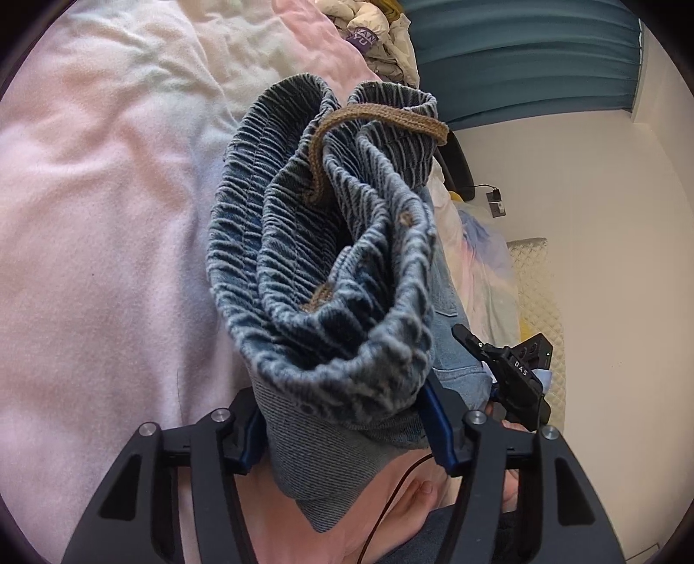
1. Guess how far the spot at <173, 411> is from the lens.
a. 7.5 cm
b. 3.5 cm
a
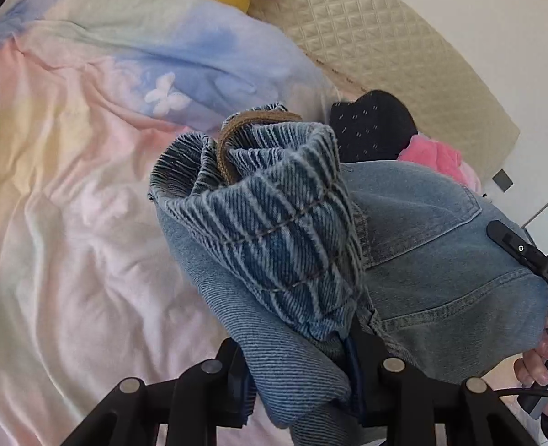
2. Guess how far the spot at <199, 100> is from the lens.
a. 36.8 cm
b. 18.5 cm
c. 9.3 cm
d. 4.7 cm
a
